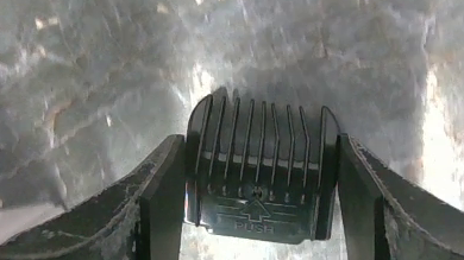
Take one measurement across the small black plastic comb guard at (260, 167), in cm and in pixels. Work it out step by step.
True size ≈ 4.4 cm
Endpoints: (252, 239), (268, 102)
Apparent size = √((268 - 252)² + (239 - 102)²) = 138 px
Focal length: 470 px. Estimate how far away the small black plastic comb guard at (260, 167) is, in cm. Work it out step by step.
Distance from the camera = focal length × true size / apparent size = 470 × 4.4 / 138 = 15.0 cm
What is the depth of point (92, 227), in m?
0.079
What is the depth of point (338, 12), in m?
0.146
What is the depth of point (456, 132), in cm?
14.5
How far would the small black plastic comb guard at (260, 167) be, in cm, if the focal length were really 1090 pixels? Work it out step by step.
Distance from the camera = focal length × true size / apparent size = 1090 × 4.4 / 138 = 34.8 cm
